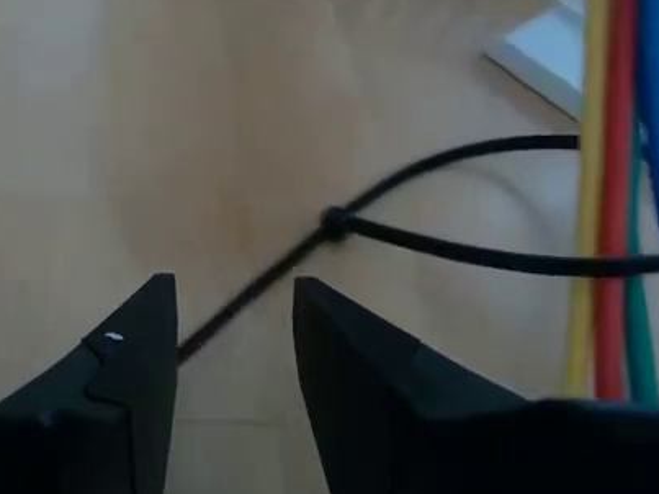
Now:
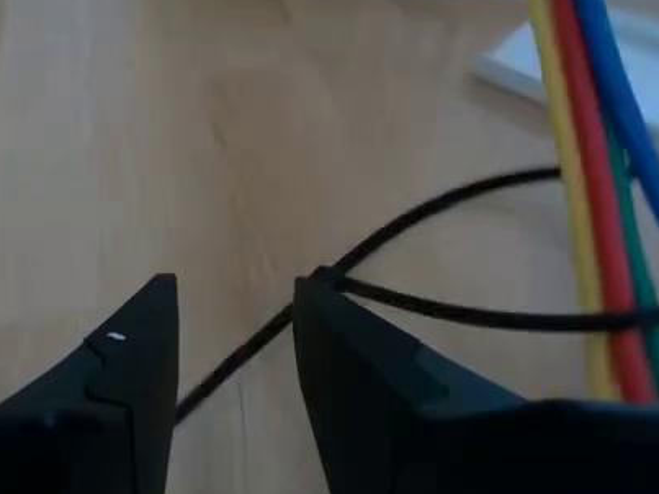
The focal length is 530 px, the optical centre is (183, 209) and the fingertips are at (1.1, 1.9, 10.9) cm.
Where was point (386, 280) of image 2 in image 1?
[391, 220]
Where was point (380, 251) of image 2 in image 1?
[385, 197]
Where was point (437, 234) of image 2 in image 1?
[436, 187]
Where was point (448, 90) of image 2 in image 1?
[456, 67]
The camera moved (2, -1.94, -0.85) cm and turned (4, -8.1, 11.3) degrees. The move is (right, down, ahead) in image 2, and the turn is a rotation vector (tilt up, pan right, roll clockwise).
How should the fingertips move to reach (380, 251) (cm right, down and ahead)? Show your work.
Same point in image 1: (385, 197)
Lens distortion: small
Without the rotation = (385, 197) rotated by (-4, 8.1, -11.3) degrees = (472, 185)
Shift in x = 472 - 380 = 92 px
Pixels from centre = 472 - 183 = 289 px
Depth = (focal length · move right - pixels from centre · move ahead) / shift = (530 · 2 - 289 · (-0.85)) / 92 = (1060 - (-245.65)) / 92 = 1305.65 / 92 = 14.2 cm
Right of the camera = (x - centre x) · depth / focal length = (380 - 183) · 14.2 / 530 = 5.3 cm
Down from the camera = (y - centre y) · depth / focal length = (251 - 209) · 14.2 / 530 = 1.1 cm
Offset = (right, down, depth) - fingertips = (5.3, 1.1, 14.2) - (1.1, 1.9, 10.9) = (4.2, -0.8, 3.3) cm
Between the fingers? no
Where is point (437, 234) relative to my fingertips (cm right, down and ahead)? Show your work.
Same point in image 1: (436, 187)
Lens distortion: small
Without the rotation = (436, 187) rotated by (-4, 8.1, -11.3) degrees = (527, 163)
Shift in x = 527 - 437 = 90 px
Pixels from centre = 527 - 183 = 344 px
Depth = (focal length · move right - pixels from centre · move ahead) / shift = (530 · 2 - 344 · (-0.85)) / 90 = (1060 - (-292.4)) / 90 = 1352.4 / 90 = 15.0 cm
Right of the camera = (x - centre x) · depth / focal length = (437 - 183) · 15.0 / 530 = 7.2 cm
Down from the camera = (y - centre y) · depth / focal length = (234 - 209) · 15.0 / 530 = 0.7 cm
Offset = (right, down, depth) - fingertips = (7.2, 0.7, 15.0) - (1.1, 1.9, 10.9) = (6.1, -1.2, 4.1) cm
Between the fingers? no
